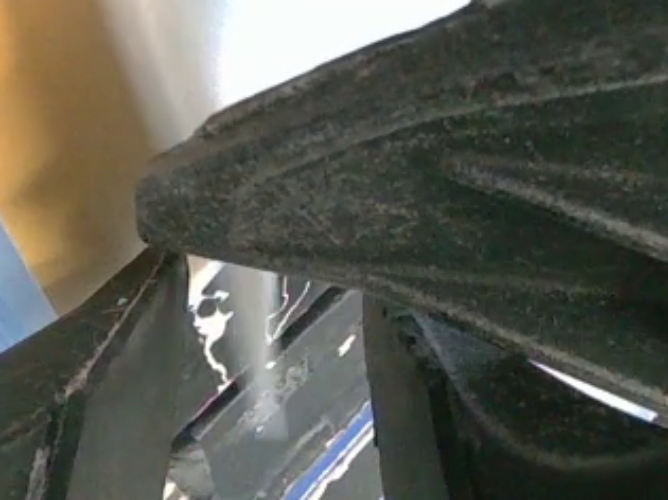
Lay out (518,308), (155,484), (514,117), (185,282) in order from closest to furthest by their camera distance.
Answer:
(514,117)
(518,308)
(155,484)
(185,282)

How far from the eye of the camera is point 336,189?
0.092 metres

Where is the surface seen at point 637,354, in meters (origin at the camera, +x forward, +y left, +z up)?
(0.097, -0.034, -0.012)

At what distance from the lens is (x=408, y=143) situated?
0.271 feet

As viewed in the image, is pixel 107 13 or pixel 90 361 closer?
pixel 90 361

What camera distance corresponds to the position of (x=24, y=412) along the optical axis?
7.5 cm

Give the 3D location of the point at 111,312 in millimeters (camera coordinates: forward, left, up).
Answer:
(107, 29, -8)

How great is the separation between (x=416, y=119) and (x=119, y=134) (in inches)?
3.21

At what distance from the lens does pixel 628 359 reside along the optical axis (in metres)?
0.097

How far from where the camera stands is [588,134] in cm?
7.9

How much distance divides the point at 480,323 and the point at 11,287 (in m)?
0.083

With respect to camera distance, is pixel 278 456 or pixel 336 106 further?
pixel 278 456

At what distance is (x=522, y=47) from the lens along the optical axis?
0.067m

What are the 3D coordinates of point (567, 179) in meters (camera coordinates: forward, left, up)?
(0.083, -0.023, 0.007)

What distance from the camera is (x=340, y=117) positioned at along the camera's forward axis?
3.22 inches

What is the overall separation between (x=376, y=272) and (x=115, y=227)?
2.80 inches

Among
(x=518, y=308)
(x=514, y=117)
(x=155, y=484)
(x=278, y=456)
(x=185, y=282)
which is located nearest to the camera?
(x=514, y=117)

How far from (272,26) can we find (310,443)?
6.08 inches

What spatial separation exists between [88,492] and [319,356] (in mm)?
175

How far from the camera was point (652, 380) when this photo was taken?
0.096 meters

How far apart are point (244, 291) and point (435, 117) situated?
133mm

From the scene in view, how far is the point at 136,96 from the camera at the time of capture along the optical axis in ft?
0.473
